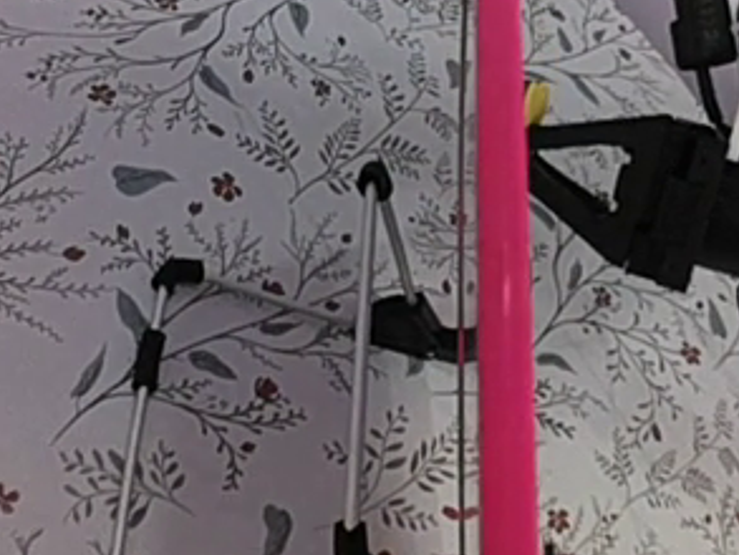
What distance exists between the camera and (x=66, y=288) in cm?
36.3

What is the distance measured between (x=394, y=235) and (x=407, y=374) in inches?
3.12

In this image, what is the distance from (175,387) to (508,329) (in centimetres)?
28.9

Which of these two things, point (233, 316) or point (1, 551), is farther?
point (233, 316)

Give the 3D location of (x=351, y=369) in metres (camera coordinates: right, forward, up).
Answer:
(-0.009, 0.411, -0.044)

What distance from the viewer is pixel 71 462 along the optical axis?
0.325 meters

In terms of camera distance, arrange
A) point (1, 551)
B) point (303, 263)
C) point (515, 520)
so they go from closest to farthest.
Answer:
point (515, 520)
point (1, 551)
point (303, 263)

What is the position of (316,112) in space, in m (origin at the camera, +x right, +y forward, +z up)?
(-0.032, 0.494, 0.095)

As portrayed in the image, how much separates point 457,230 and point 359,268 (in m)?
0.109

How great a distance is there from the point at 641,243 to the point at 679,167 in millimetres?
35

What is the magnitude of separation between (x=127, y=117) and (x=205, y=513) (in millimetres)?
202

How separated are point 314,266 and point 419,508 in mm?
131

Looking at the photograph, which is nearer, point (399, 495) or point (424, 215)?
point (399, 495)

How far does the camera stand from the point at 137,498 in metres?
0.331

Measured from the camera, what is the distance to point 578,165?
487 millimetres

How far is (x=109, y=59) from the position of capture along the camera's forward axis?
43.8 centimetres

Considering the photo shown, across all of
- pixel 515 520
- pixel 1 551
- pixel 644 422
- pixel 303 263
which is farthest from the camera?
pixel 644 422

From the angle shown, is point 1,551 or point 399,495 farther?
point 399,495

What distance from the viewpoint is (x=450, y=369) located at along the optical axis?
1.440 feet

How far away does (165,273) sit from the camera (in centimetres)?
38.8

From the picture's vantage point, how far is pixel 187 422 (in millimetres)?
359

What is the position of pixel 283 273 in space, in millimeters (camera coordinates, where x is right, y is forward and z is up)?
(-42, 424, 2)

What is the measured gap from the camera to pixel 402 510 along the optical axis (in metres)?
0.382
